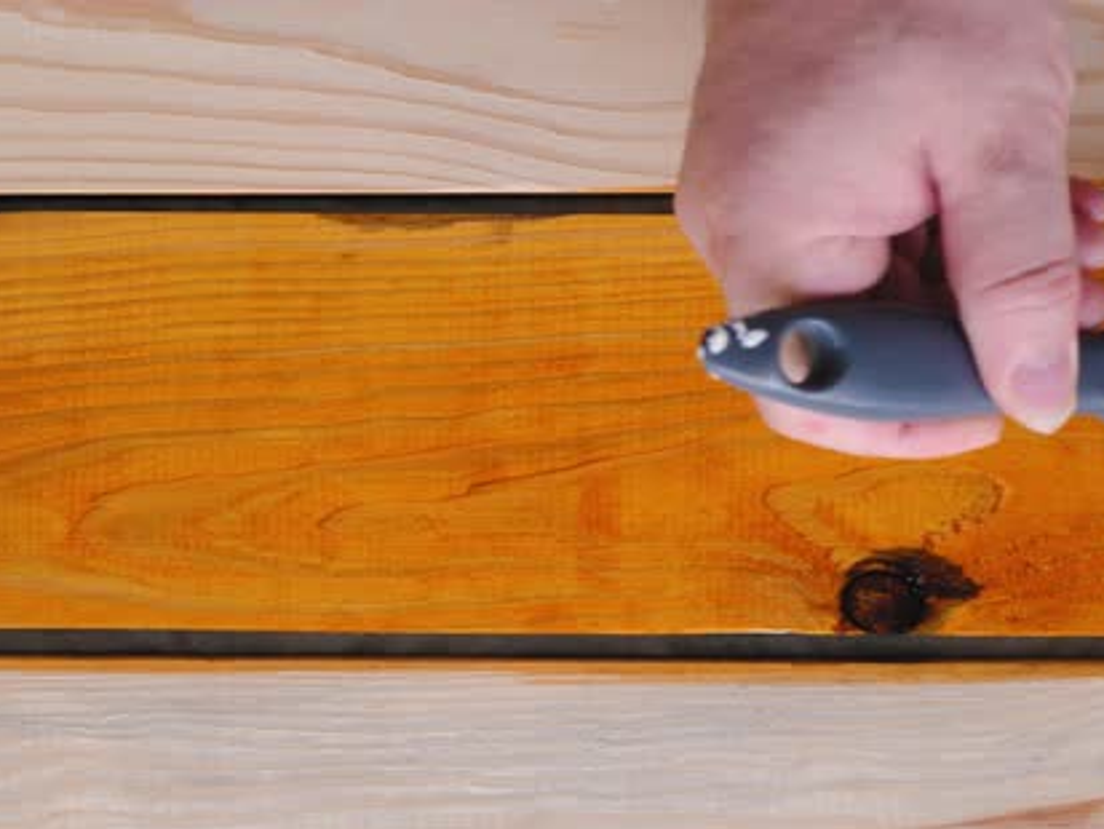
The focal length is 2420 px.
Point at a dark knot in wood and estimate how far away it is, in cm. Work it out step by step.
Pixel: (899, 589)
Edge pixels: (840, 603), (966, 576)
Size in pixels = sqrt((966 - 840)^2 + (603 - 576)^2) = 129 px
Physical size ≈ 3.2 cm
Distance = focal length * physical size / size in pixels = 2420 * 3.2 / 129 = 60.0 cm
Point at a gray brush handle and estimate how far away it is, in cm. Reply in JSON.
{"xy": [950, 386], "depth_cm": 51.1}
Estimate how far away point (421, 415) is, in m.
0.61
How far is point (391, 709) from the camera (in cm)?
61.6
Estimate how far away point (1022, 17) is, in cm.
52.0
